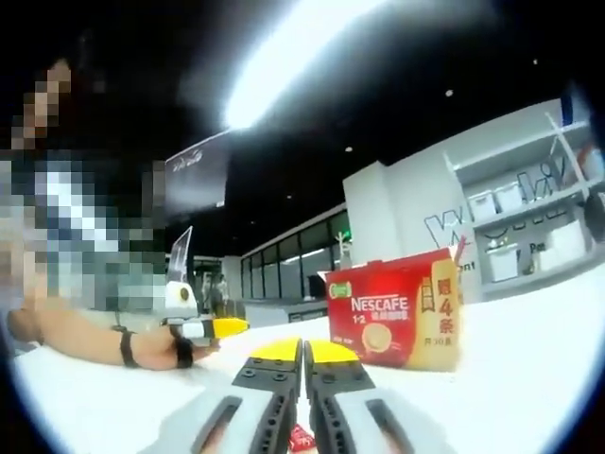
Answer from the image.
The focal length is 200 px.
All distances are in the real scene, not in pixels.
- how far between the spot at (x=335, y=138) and the spot at (x=237, y=122)
Reply in plain English.
- ~1.16m
- depth from camera for the spot at (x=291, y=253)
Reply in plain English.
- Maybe 4.67m.
- Looking at this photo, what's the depth of the spot at (x=267, y=132)? Reply in plain English.
- Somewhere near 2.02m.
- Camera distance of the spot at (x=383, y=167)? Reply in plain English.
- The depth is 2.61m.
- The spot at (x=335, y=138) vs the spot at (x=237, y=122): how much deeper into the scene is the first? Reply in plain English.
- About 0.50m.
